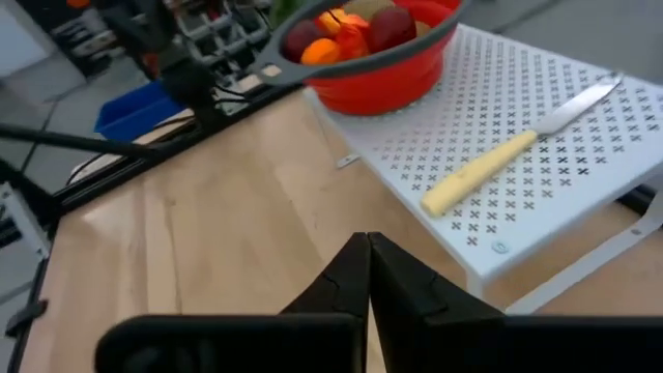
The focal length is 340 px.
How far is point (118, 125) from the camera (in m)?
2.10
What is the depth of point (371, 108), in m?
0.33
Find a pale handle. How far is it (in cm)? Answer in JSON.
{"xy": [452, 190], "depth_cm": 23.8}
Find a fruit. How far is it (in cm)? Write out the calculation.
Pixel: (392, 30)
Edge pixels: (369, 34), (413, 19)
Span in the image = √((413 - 369)² + (34 - 19)²) = 46 px
Actual span ≈ 4.1 cm
Depth = focal length · actual span / span in the image = 340 · 4.1 / 46 = 30.3 cm
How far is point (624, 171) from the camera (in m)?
0.22
